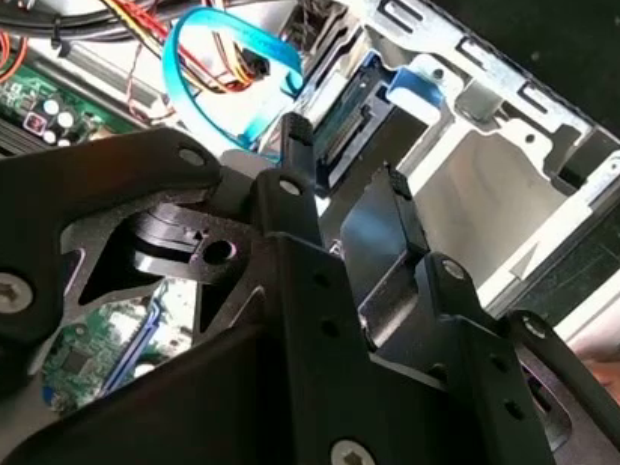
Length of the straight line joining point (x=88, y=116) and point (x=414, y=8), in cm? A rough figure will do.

about 23 cm

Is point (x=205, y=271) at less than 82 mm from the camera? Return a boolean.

false

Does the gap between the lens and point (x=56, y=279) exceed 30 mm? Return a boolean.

true

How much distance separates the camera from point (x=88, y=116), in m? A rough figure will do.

about 0.33 m

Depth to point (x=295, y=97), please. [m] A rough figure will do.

about 0.24 m

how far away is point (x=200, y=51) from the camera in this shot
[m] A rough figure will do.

about 0.32 m

